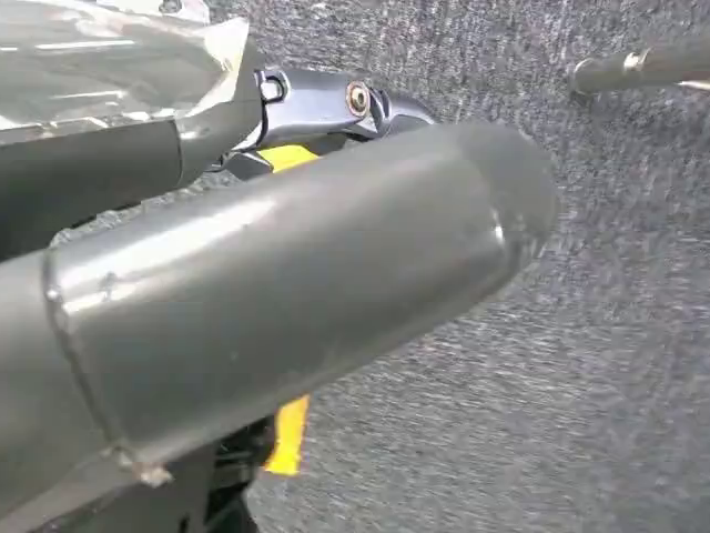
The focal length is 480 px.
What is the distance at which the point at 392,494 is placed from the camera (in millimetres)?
722

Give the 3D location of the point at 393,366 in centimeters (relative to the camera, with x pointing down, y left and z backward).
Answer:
(13.5, -5.1, -64.8)

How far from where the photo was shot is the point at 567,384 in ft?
2.180

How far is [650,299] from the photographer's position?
2.045 feet

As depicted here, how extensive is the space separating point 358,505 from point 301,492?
0.091m

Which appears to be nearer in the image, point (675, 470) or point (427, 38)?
point (427, 38)

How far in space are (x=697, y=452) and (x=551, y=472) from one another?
20.8 cm

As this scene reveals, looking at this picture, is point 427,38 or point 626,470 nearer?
point 427,38

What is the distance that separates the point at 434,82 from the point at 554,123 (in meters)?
0.143

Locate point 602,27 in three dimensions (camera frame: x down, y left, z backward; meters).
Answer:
(-0.251, -0.260, -0.514)

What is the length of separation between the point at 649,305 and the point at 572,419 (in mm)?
187

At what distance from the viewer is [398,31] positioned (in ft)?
1.674

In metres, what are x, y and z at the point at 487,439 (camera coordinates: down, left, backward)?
(0.246, -0.188, -0.692)

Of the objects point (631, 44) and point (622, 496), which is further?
point (622, 496)

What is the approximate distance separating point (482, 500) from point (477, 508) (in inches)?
0.65

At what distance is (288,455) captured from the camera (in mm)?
692

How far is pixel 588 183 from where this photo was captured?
0.571m

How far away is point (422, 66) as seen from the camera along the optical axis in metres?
0.522

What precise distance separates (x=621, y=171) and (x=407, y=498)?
536mm

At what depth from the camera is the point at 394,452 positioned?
695 millimetres

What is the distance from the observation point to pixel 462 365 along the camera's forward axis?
64.9 cm
